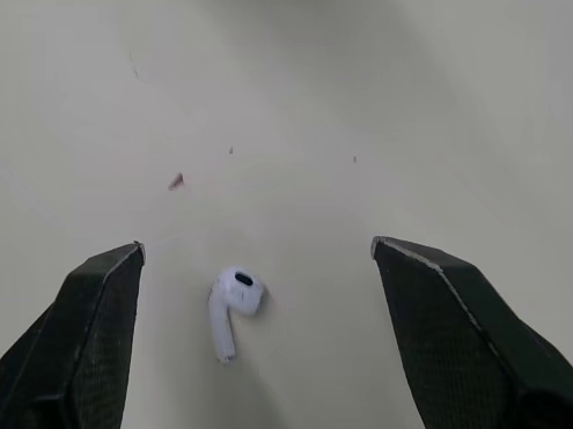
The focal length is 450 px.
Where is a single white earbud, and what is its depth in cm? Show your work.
Location: (237, 294)
Edges: (213, 343), (248, 272)
Size in the image = sqrt((248 - 213)^2 + (343 - 272)^2) = 79 px
Actual size ≈ 2.3 cm
Distance from the camera = focal length * actual size / size in the image = 450 * 2.3 / 79 = 13.1 cm
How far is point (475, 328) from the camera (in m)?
0.064
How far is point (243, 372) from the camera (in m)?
0.130
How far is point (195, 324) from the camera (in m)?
0.132
